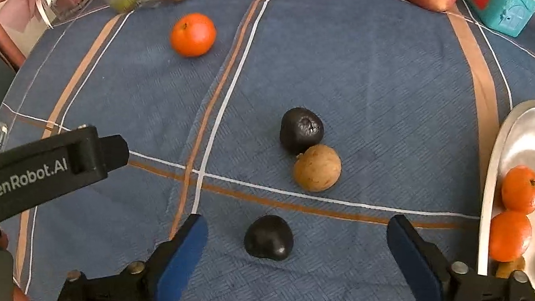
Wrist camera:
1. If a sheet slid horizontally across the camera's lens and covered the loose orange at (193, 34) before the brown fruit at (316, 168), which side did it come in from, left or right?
Left.
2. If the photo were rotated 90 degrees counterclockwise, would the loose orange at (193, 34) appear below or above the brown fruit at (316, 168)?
Below.
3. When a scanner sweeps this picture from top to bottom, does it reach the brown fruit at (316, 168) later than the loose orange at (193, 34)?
Yes.
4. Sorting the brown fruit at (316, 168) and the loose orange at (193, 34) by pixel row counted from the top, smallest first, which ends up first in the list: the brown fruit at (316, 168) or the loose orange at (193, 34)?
The loose orange.
